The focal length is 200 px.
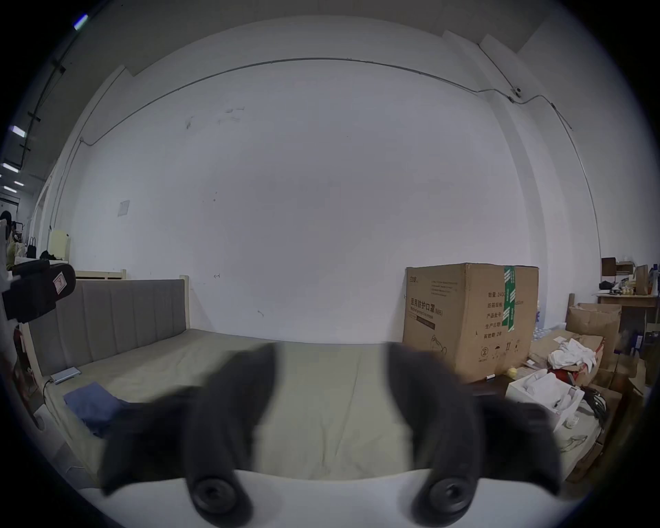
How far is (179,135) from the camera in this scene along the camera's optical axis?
4.062ft

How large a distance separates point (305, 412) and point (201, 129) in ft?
7.05

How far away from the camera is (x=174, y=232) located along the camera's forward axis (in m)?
1.19

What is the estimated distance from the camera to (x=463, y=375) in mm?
568

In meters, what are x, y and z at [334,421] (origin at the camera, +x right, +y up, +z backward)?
(0.013, -0.453, -0.444)

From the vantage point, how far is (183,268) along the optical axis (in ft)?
3.87

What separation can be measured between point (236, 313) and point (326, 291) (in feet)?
2.02

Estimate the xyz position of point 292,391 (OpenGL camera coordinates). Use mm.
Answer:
(-134, -453, -594)

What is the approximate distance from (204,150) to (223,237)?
0.84 meters

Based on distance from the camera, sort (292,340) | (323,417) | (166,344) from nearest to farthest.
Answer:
(323,417) < (166,344) < (292,340)

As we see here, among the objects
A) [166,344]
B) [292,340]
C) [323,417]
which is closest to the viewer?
[323,417]

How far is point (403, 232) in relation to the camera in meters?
1.21

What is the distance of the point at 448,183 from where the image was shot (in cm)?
122.4

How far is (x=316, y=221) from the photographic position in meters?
1.20

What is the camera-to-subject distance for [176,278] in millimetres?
1172

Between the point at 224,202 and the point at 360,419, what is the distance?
1.43m

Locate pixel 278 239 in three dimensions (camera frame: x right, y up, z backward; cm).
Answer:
(-32.4, 15.9, -119.6)

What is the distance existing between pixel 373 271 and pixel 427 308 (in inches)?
16.60

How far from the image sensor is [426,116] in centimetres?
125.2

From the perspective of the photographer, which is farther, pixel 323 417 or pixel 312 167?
pixel 312 167

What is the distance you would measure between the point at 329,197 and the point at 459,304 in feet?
3.16

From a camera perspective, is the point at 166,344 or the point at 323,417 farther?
the point at 166,344

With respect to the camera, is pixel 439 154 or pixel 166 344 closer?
pixel 166 344
